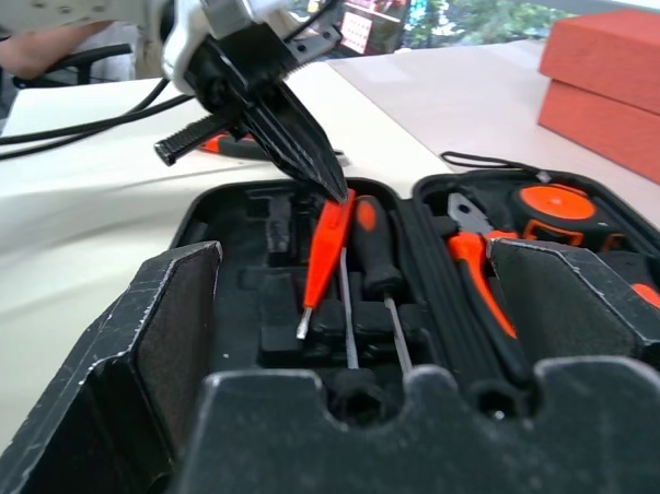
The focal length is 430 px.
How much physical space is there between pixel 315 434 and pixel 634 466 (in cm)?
3.1

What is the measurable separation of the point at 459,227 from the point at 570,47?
24.7 cm

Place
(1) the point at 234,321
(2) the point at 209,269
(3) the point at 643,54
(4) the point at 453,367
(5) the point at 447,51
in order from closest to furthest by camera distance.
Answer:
(2) the point at 209,269
(4) the point at 453,367
(1) the point at 234,321
(3) the point at 643,54
(5) the point at 447,51

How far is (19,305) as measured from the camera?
0.821ft

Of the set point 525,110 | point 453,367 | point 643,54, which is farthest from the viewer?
point 525,110

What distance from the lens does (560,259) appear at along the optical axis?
0.247ft

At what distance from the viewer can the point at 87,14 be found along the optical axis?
0.785ft

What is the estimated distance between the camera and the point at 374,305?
230mm

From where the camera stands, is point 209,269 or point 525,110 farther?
point 525,110

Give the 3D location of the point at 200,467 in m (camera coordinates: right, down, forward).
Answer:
(-0.013, 0.022, 0.043)

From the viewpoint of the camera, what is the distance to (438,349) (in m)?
0.204

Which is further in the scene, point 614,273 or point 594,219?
point 594,219

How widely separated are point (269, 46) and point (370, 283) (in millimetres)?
138

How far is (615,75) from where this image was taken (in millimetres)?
365

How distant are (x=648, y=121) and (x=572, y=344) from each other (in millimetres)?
375

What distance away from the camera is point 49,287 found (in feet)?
0.856

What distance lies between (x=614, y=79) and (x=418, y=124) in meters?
0.178

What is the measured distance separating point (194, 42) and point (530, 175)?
0.237 meters

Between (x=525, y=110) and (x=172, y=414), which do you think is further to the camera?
(x=525, y=110)

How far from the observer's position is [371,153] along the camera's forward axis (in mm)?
412

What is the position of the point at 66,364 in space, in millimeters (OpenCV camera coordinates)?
(-36, 16, 58)

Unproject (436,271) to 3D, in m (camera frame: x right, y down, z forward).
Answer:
(0.058, 0.013, 0.241)

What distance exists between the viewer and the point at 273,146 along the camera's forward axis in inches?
10.38
